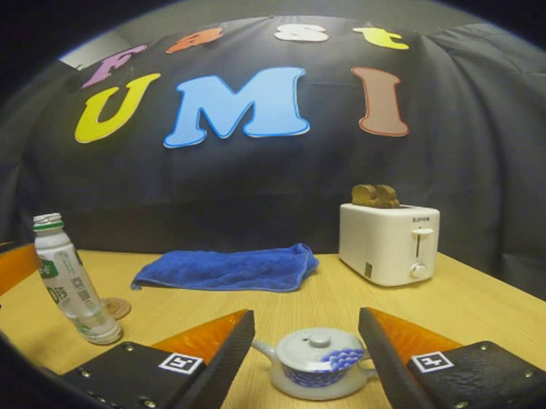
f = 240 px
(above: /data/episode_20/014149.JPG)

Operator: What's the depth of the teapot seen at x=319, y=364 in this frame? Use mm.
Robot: 111 mm
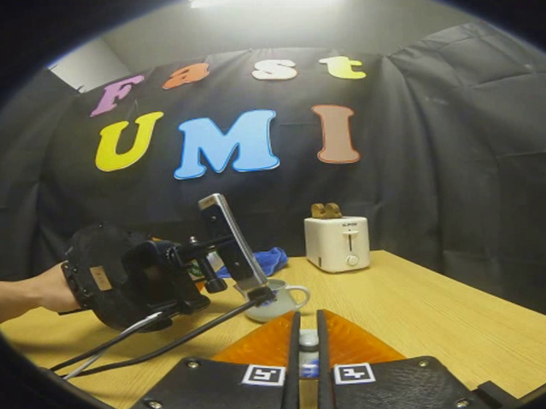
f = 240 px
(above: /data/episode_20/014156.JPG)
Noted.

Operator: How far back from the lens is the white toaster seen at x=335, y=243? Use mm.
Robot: 529 mm
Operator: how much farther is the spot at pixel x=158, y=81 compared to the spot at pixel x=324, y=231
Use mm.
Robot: 381 mm
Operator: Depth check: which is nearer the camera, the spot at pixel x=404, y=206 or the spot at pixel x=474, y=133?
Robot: the spot at pixel x=474, y=133
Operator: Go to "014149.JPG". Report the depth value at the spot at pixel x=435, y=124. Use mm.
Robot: 539 mm
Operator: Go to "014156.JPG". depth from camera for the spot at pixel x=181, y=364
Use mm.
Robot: 67 mm
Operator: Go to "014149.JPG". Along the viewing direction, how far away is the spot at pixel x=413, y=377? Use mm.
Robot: 50 mm
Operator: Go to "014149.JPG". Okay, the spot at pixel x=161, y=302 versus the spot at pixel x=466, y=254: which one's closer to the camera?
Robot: the spot at pixel x=161, y=302
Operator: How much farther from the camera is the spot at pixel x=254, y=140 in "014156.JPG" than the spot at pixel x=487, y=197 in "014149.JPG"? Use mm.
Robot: 385 mm
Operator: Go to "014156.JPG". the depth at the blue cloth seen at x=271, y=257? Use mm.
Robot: 638 mm
